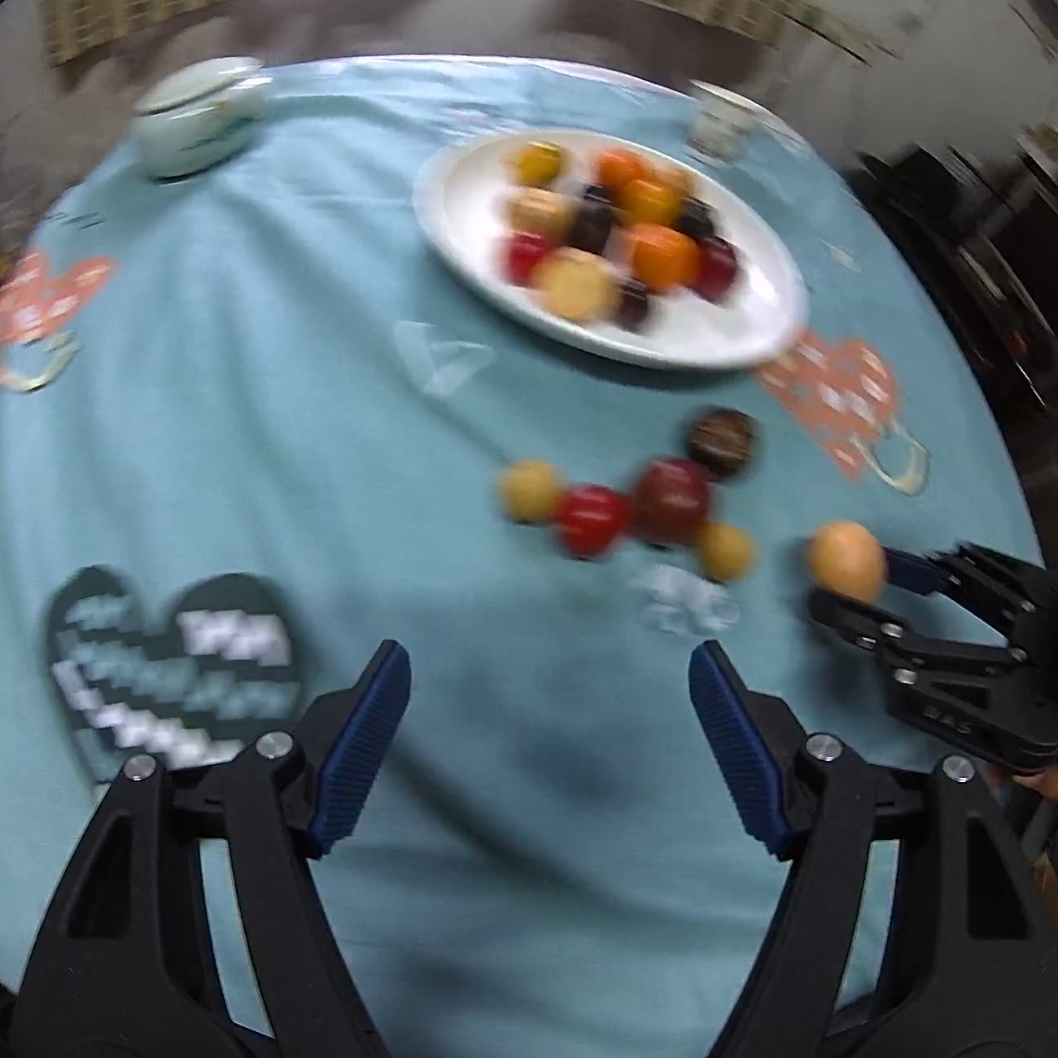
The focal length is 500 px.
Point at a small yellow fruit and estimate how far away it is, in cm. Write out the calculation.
Location: (531, 487)
Edge pixels: (500, 491), (563, 491)
Apparent size = 563 - 500 = 63 px
True size ~ 2.6 cm
Distance = focal length * true size / apparent size = 500 * 2.6 / 63 = 20.6 cm
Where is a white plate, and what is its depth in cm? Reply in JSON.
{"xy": [464, 189], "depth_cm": 27.6}
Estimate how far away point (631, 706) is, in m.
0.195
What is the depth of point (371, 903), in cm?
14.0
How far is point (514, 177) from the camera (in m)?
0.300
